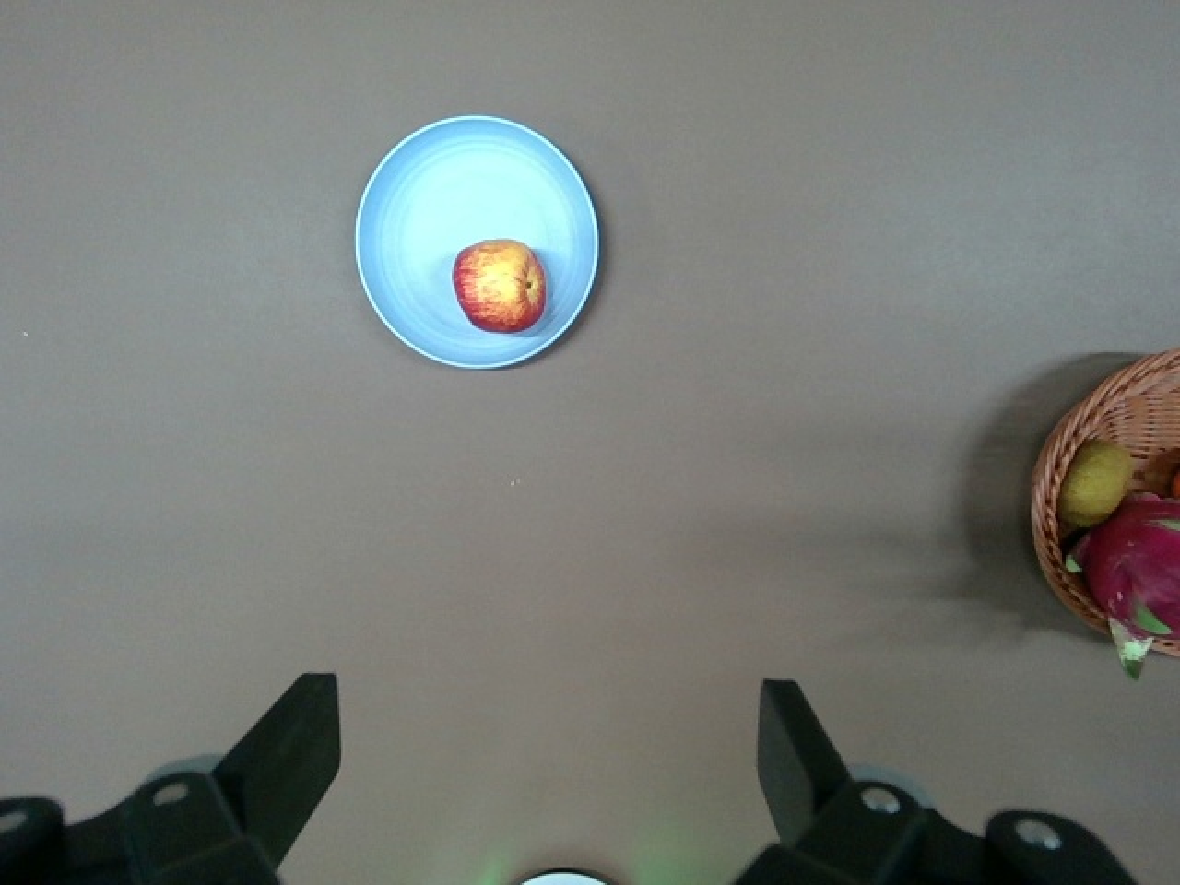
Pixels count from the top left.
> From the camera's view, which way should the yellow-green fruit at (x=1096, y=483) be slid if it is meant to get closer to the apple at (x=498, y=275) sideways: left or right?
Left.
> To describe the blue plate at (x=469, y=179) compared to the apple at (x=498, y=275) in real life, which word is accurate, bigger or smaller?
Bigger.
> If I'm setting the blue plate at (x=469, y=179) down, will it need more room than the apple at (x=498, y=275)?
Yes.
